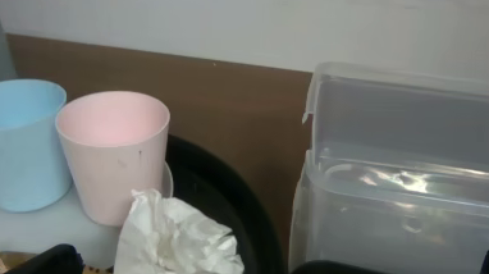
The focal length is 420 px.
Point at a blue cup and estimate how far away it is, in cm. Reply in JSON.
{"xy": [1, 115], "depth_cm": 32.1}
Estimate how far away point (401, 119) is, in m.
0.40
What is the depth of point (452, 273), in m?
0.25
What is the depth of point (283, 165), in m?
0.42
